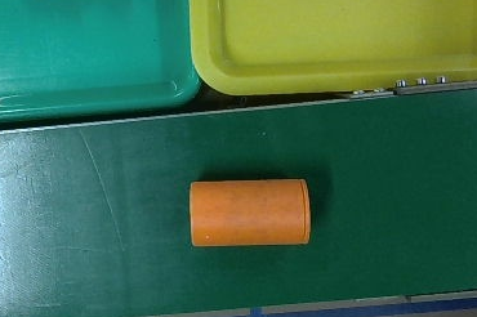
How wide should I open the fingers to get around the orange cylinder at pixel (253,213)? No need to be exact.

Approx. 4 cm.

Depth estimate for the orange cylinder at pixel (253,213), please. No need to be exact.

Approx. 41 cm.

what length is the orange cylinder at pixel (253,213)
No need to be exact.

Approx. 8 cm.

